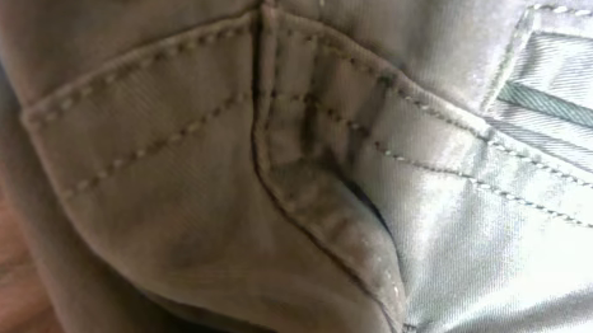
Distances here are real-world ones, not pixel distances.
The Euclidean distance from the spot at pixel 124,160 to the spot at pixel 432,229 measures 7 cm.
Judging by eye, the spot at pixel 432,229 is 9 cm from the camera.
The picture puts the spot at pixel 372,108 at a depth of 9 cm.
Between the spot at pixel 70,190 and the spot at pixel 99,240, the distance is 1 cm.
